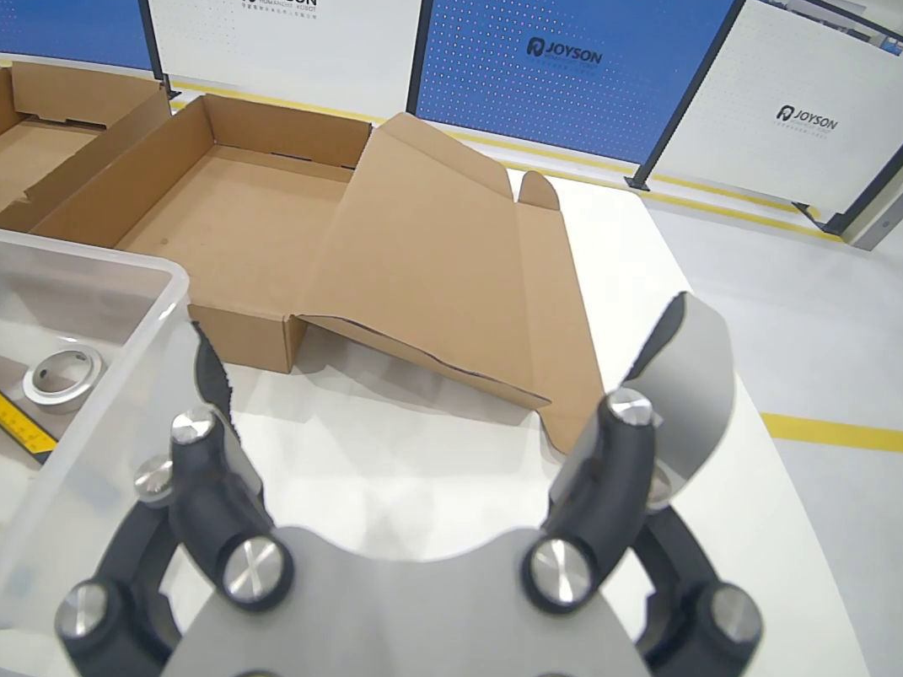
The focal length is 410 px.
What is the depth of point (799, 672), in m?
0.221
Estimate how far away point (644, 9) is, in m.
1.883
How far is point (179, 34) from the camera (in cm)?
216.8
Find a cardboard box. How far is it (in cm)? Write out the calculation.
Location: (414, 255)
Edge pixels: (92, 178), (583, 308)
Size in the image = sqrt((583 - 92)^2 + (308 - 178)^2) = 508 px
True size ≈ 48.0 cm
Depth = focal length * true size / size in the image = 410 * 48.0 / 508 = 38.7 cm
